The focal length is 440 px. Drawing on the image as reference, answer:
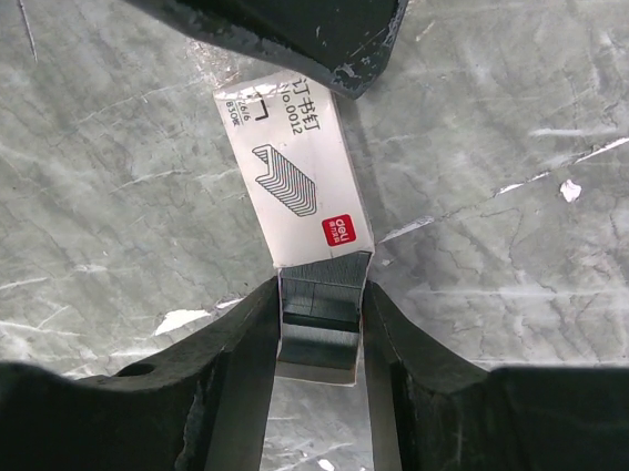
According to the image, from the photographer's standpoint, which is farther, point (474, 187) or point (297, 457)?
point (297, 457)

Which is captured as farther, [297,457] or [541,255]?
[297,457]

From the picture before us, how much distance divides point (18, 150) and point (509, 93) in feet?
0.504

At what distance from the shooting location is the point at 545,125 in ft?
0.409

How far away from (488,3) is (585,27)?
2.7 cm

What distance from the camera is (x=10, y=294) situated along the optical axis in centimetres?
16.6

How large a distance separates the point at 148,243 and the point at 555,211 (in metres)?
0.134

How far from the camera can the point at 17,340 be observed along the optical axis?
0.173 meters

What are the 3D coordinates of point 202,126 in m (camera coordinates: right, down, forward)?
(-0.034, -0.033, 0.135)

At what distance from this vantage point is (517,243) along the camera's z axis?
0.138 meters

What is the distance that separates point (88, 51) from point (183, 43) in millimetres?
29

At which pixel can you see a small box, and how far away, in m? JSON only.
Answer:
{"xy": [300, 164], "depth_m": 0.122}

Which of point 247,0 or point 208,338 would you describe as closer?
point 247,0

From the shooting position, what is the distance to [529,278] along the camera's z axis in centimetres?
14.2

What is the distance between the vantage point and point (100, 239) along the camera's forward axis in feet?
0.503

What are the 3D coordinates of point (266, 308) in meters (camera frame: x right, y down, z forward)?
(-0.013, 0.021, 0.123)

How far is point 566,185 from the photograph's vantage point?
130mm

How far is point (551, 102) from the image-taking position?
122 millimetres
